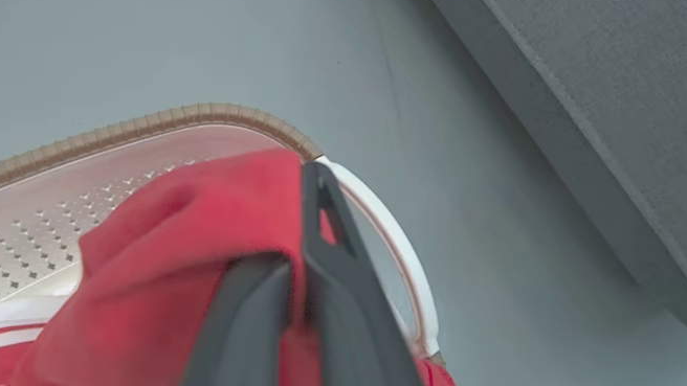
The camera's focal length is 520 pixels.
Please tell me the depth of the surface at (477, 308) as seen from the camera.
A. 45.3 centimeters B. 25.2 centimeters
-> A
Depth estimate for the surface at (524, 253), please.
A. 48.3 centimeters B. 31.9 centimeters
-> A
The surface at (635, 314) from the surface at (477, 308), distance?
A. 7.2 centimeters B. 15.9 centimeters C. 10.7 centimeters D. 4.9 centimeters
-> B
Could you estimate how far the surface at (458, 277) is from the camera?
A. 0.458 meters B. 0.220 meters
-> A
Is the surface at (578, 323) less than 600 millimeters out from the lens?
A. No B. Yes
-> B
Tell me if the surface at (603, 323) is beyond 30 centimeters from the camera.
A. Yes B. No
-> A
